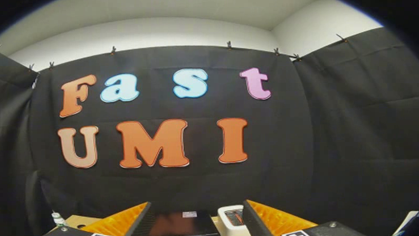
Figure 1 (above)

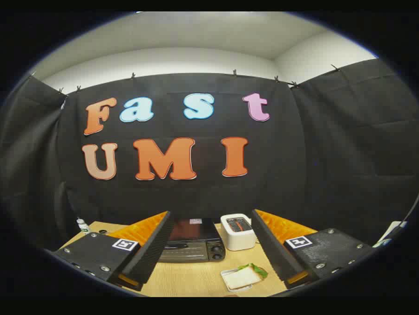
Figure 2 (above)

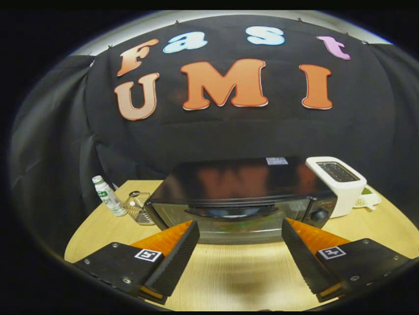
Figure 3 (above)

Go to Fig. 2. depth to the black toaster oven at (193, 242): 447 millimetres
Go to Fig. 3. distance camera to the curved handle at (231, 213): 265 millimetres
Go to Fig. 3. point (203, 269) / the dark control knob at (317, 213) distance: 298 millimetres
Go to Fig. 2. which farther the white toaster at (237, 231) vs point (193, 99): Point (193, 99)
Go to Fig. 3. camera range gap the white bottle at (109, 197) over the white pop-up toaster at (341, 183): 196 millimetres
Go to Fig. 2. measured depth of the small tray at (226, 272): 418 millimetres
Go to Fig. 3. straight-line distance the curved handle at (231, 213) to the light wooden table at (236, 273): 188 millimetres
